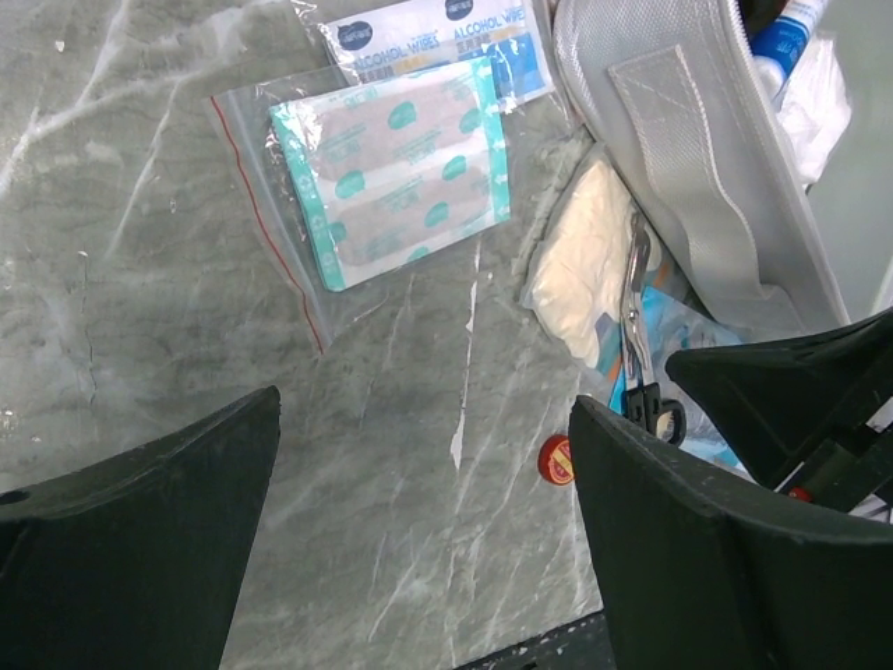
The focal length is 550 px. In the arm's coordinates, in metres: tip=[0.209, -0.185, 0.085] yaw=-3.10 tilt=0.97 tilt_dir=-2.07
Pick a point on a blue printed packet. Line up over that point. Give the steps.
Blue printed packet: pixel (398, 164)
Going straight down, the gripper lands at: (313, 368)
Gap right in the image ≈ 0.025 m
Gap up in the image ≈ 0.076 m
Image right, in the arm's axes = (cos(yaw), sin(yaw)) = (cos(-3.10), sin(-3.10)) = (-0.999, -0.042)
Image up, in the arm's axes = (-sin(yaw), cos(yaw)) = (0.042, -0.999)
Move = gap right · image right + gap up · image up = 0.025 · (-0.999, -0.042) + 0.076 · (0.042, -0.999) = (-0.022, -0.077) m
Goal = tip + move = (0.209, -0.185) + (-0.022, -0.077) = (0.187, -0.262) m
Distance to move = √((-0.022)² + (-0.077)²) = 0.080 m
Lined up before the move (within 0.02 m)? 0.080 ≥ 0.02, so no
